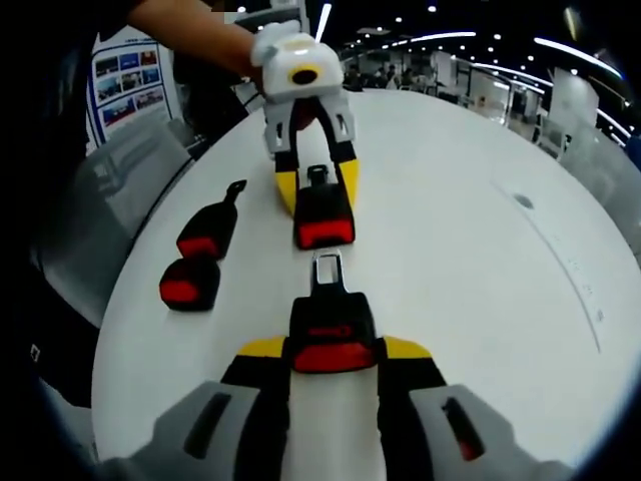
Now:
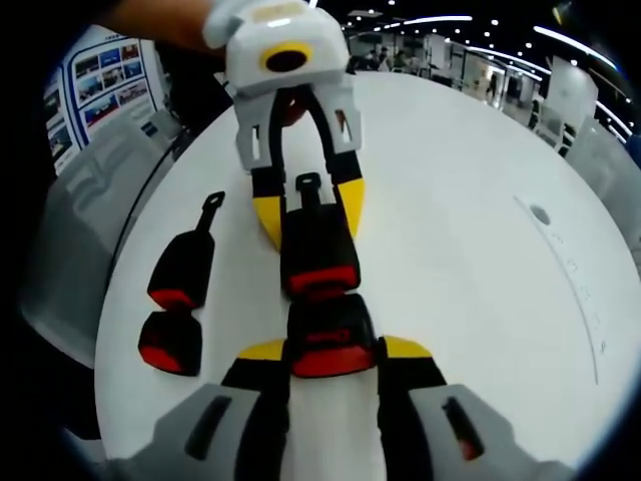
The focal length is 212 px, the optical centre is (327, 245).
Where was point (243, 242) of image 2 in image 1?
[262, 213]
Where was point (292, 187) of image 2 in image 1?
[304, 173]
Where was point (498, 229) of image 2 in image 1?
[480, 208]
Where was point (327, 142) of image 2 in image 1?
[330, 137]
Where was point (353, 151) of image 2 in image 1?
[349, 141]
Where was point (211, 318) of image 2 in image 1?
[230, 266]
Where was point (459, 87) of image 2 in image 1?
[464, 104]
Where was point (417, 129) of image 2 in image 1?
[413, 136]
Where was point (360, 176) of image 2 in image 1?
[354, 158]
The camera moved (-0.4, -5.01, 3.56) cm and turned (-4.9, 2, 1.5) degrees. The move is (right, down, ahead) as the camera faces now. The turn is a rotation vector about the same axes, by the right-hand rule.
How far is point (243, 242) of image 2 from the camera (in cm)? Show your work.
Match in image 1: (262, 213)
Lens distortion: small
Corrected for the turn = (262, 213) rotated by (4.9, -2, -1.5) degrees = (252, 196)
Disparity in y = 196 − 242 = -46 px
Pixels from centre = 196 − 245 = -49 px
Depth = (focal length × move down − pixels from centre × move ahead) / disparity = (212 × (-5.01) − (-49) × 3.56) / (-46) = (-1062.12 − (-174.44)) / (-46) = -887.68 / (-46) = 19.3 cm
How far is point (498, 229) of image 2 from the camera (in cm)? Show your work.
Match in image 1: (480, 208)
Lens distortion: too large to triangulate
Depth by eye ≈ 17.1 cm
